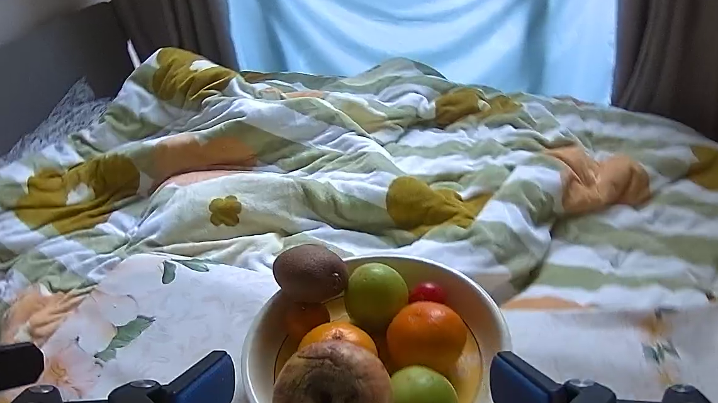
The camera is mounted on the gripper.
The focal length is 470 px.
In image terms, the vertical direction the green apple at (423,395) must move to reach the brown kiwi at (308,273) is up.
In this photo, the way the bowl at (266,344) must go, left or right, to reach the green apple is right.
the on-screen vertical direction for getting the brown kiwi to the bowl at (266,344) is down
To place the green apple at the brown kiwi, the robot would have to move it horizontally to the left in the image.
